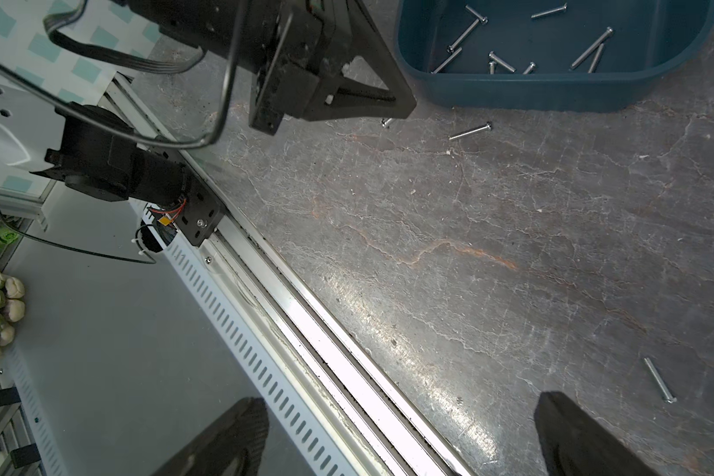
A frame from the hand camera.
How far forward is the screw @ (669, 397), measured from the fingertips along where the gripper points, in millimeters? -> approximately 96 millimeters
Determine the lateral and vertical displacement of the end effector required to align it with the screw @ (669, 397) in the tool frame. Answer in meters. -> 0.209 meters to the right, then 0.109 meters down
